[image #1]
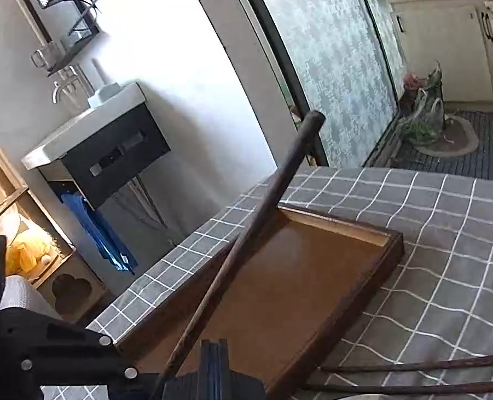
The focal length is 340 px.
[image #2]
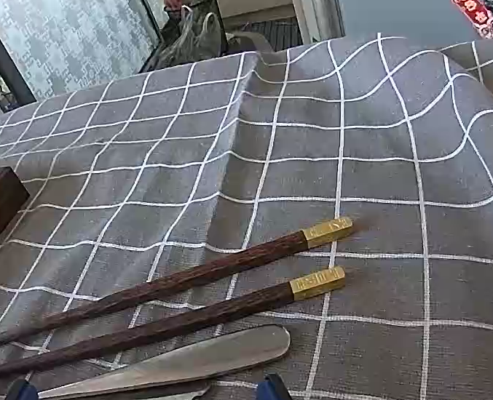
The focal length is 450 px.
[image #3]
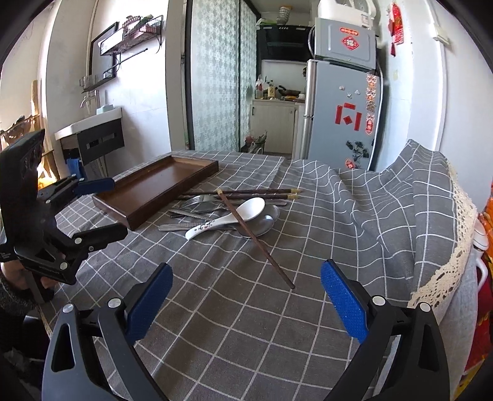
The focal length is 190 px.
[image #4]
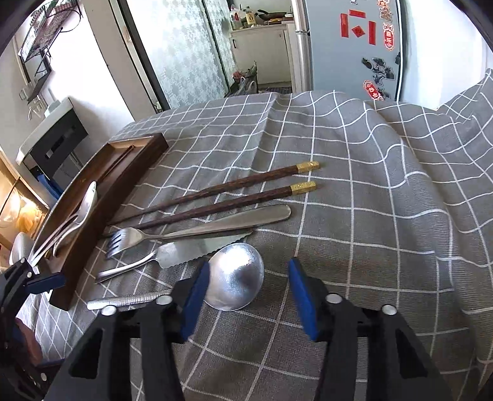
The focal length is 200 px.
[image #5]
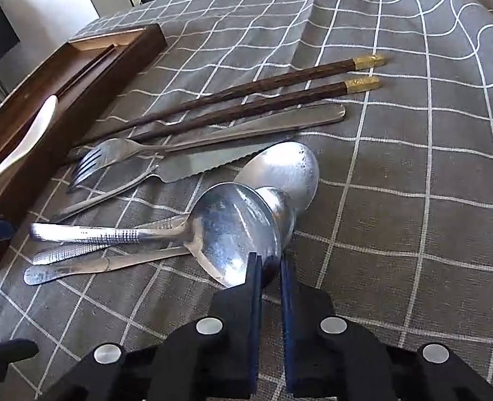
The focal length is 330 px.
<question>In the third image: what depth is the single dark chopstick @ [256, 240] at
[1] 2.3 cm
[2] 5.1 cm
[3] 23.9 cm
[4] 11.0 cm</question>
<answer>[3]</answer>
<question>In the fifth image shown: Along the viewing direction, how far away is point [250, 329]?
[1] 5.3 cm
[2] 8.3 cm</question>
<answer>[2]</answer>
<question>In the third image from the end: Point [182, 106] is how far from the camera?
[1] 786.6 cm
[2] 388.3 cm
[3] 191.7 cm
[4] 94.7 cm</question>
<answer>[4]</answer>
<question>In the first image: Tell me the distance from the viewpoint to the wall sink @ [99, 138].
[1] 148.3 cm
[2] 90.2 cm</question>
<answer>[2]</answer>
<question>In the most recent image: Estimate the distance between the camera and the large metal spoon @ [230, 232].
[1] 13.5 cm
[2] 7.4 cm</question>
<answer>[1]</answer>
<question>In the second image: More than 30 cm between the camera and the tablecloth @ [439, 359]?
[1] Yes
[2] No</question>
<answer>[2]</answer>
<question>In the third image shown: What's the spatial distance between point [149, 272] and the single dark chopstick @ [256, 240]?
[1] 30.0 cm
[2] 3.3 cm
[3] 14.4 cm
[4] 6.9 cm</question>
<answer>[3]</answer>
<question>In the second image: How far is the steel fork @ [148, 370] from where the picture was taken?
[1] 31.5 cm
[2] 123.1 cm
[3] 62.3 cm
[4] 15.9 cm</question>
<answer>[4]</answer>
